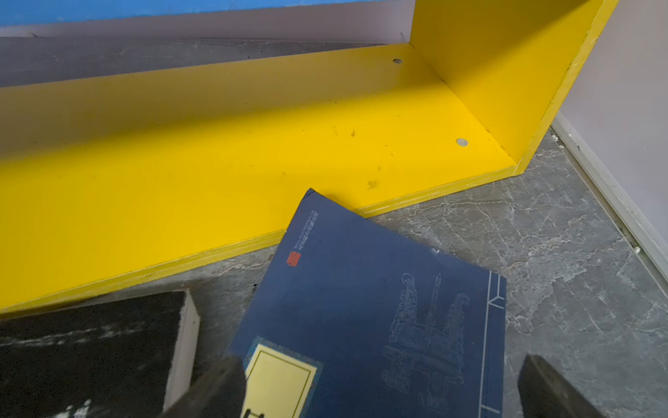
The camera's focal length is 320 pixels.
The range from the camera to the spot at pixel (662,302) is 17.9 cm.
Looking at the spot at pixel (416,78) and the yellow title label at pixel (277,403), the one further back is the spot at pixel (416,78).
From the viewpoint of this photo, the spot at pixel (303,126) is 26.3 cm away.
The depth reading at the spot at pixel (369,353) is 15.4 cm.
